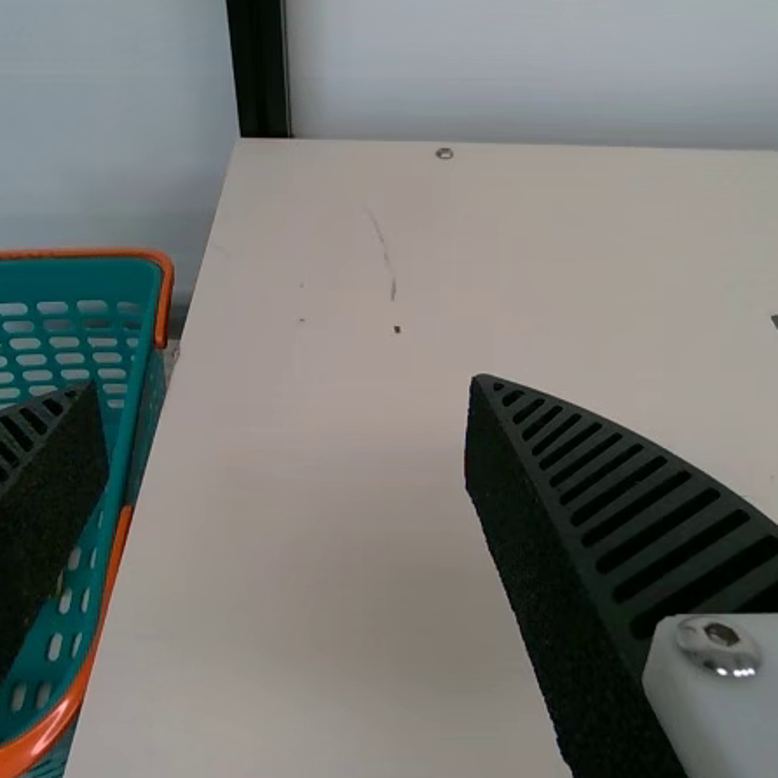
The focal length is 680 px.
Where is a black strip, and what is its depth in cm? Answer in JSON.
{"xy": [252, 89], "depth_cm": 52.9}
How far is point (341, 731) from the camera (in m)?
0.261
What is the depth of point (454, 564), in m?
0.306
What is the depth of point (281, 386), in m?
0.378
